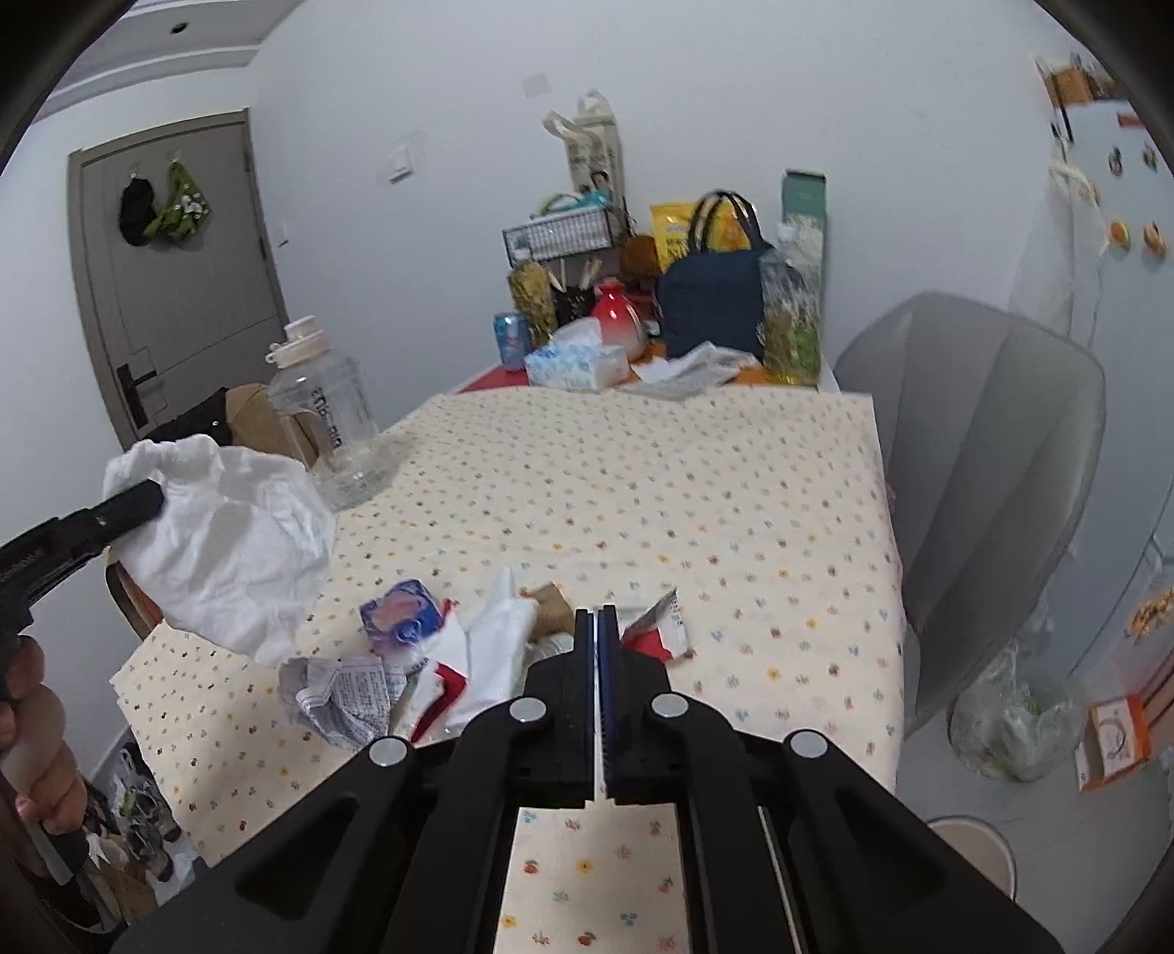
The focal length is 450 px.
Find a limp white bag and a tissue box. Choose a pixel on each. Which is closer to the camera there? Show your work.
Limp white bag: at (234, 558), depth ~ 17.5 cm
Tissue box: at (556, 365), depth ~ 65.5 cm
Compare the depths: 17.5 < 65.5
Closer to the camera: limp white bag
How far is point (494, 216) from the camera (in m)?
1.002
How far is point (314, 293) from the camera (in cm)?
136.1
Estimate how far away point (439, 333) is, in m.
1.265
